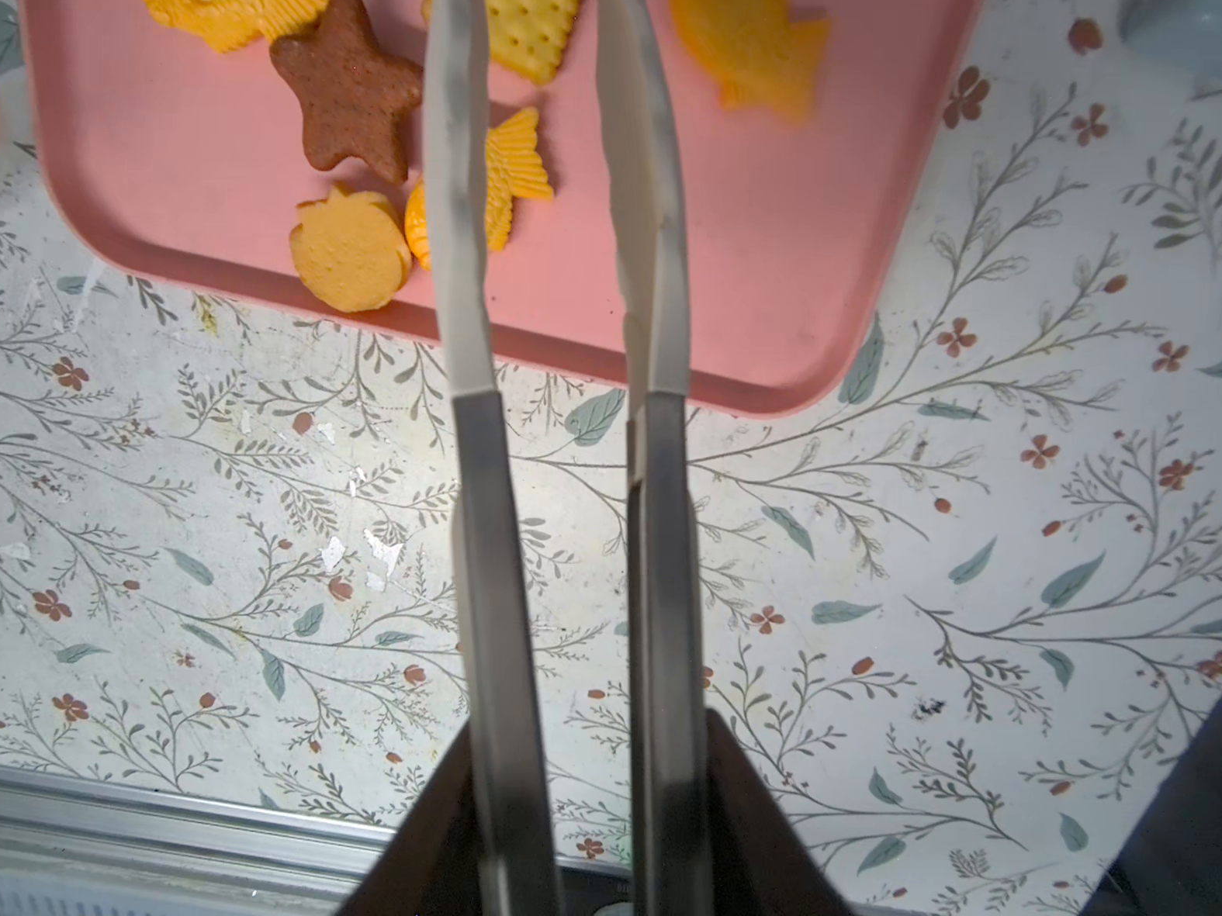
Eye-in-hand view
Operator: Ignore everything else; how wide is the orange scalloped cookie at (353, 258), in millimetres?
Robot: 41 millimetres
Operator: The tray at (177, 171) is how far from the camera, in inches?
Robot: 7.8 inches
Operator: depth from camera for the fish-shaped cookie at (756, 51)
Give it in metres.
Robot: 0.171 metres
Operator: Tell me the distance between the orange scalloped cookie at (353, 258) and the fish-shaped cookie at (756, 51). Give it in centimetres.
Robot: 15.3 centimetres
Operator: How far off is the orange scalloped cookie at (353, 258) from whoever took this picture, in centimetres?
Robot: 19.0 centimetres
